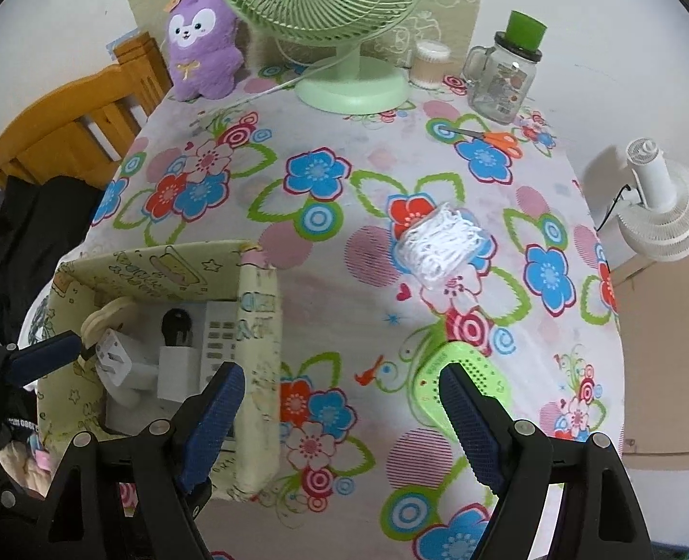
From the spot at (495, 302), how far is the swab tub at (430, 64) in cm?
36.6 cm
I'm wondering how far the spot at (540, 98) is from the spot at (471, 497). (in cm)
68.1 cm
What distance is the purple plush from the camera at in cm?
30.9 cm
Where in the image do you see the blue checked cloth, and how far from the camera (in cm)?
I can't answer that: there isn't a blue checked cloth in the photo.
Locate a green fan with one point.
(353, 85)
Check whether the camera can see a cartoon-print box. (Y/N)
Y
